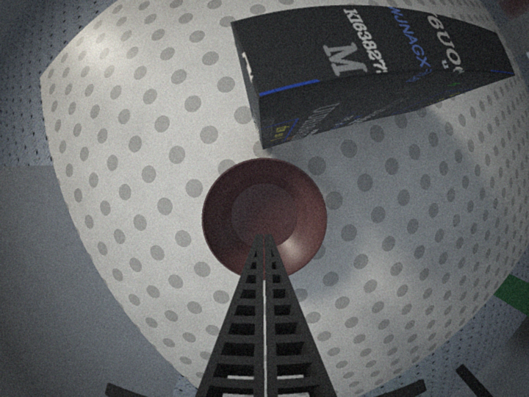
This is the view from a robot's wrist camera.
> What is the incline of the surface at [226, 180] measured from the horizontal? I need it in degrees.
About 54 deg.
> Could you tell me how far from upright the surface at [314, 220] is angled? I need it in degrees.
About 40 deg.
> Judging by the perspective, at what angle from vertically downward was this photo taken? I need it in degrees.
About 7 deg.
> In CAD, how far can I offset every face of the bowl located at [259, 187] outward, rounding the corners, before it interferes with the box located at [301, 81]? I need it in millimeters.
About 9 millimeters.
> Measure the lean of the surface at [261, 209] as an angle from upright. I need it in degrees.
About 90 deg.
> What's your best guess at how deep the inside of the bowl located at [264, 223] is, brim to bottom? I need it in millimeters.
About 23 millimeters.
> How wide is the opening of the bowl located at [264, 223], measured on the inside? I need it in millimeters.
About 96 millimeters.
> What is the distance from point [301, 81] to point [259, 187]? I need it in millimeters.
About 131 millimeters.
